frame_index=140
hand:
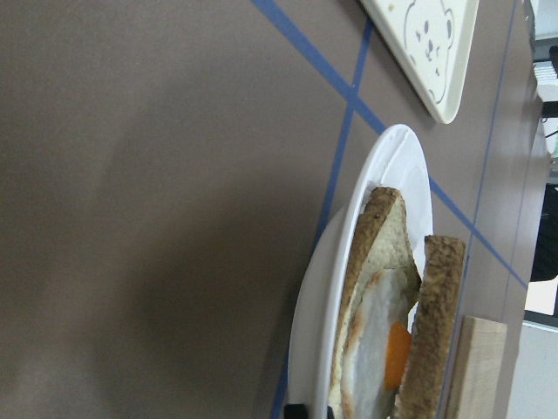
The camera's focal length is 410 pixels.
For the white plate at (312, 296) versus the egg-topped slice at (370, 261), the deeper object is the egg-topped slice.
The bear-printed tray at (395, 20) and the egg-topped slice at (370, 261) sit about 7.0 inches from each other.
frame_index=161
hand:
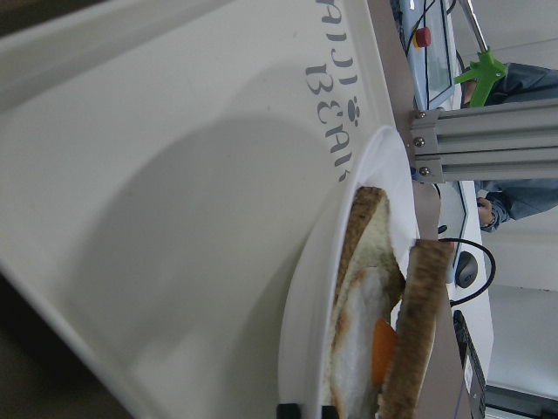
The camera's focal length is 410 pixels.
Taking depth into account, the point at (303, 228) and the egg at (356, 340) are 3.2 inches apart.
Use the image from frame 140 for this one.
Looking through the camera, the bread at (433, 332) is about 7.0 inches away.
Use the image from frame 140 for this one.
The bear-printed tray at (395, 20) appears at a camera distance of 10.6 inches.
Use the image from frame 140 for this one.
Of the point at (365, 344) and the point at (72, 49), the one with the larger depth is the point at (365, 344).
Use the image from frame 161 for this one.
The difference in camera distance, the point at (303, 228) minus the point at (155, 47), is 3.3 inches.
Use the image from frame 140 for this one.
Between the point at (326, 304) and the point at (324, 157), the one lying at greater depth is the point at (324, 157).
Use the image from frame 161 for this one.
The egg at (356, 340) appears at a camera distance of 6.6 inches.
